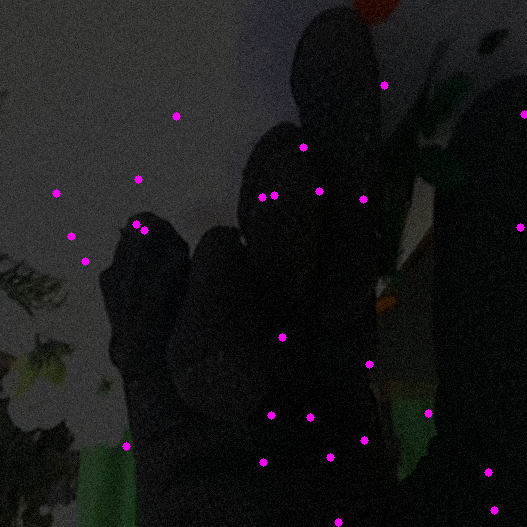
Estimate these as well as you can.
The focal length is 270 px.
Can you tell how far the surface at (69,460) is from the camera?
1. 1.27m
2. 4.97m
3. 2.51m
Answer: 3
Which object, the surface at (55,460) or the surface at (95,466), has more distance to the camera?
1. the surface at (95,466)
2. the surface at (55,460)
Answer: 2
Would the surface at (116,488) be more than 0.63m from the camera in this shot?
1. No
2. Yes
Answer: 2
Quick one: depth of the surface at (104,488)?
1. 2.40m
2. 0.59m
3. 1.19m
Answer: 3
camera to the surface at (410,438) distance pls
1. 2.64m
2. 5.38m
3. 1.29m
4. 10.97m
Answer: 3
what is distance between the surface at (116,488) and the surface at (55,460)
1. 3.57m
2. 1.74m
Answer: 2
